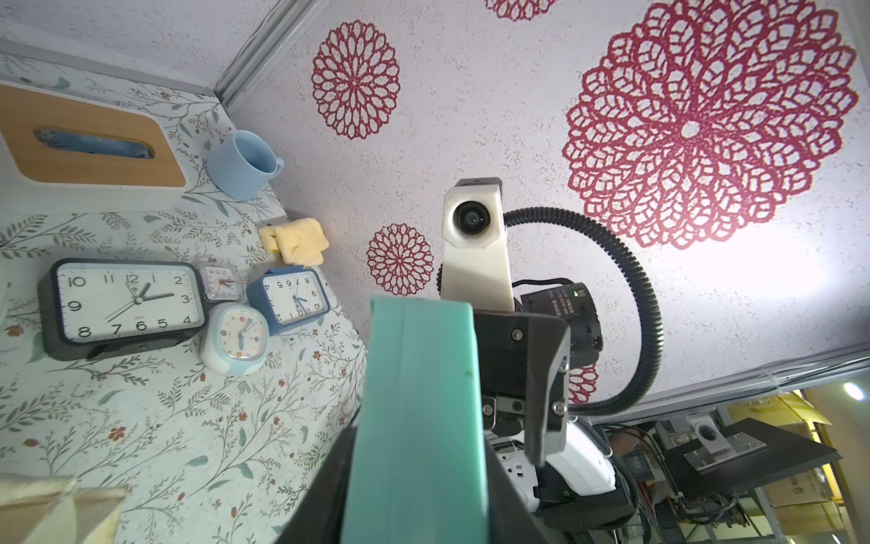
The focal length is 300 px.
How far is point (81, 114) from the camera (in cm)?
37.8
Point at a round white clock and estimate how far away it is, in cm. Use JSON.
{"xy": [234, 350], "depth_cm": 44.2}
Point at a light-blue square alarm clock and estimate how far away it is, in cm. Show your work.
Position in the image: (288, 295)
Endpoints: (274, 268), (299, 326)
Apparent span = sqrt((299 - 274)^2 + (326 - 268)^2) = 63 px
Physical span ≈ 11.1 cm
Depth = focal length * physical span / apparent span = 300 * 11.1 / 63 = 52.9 cm
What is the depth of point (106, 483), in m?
0.31
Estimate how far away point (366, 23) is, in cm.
60.2
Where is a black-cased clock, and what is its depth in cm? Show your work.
Position in the image: (116, 308)
Endpoints: (117, 260), (128, 354)
Apparent span = sqrt((128 - 117)^2 + (354 - 260)^2) = 95 px
Physical span ≈ 11.0 cm
Depth = focal length * physical span / apparent span = 300 * 11.0 / 95 = 34.7 cm
